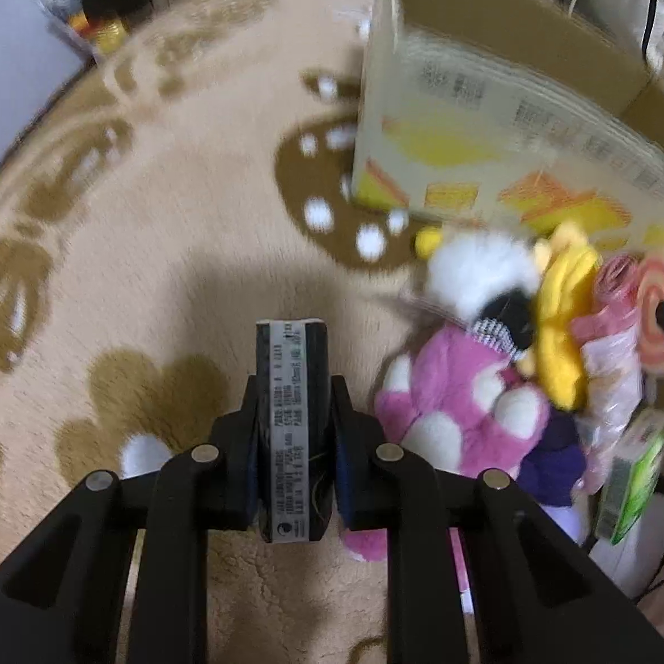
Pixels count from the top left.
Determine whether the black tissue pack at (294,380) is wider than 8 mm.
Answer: yes
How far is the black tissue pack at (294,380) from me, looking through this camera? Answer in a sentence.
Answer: That's 83 mm.
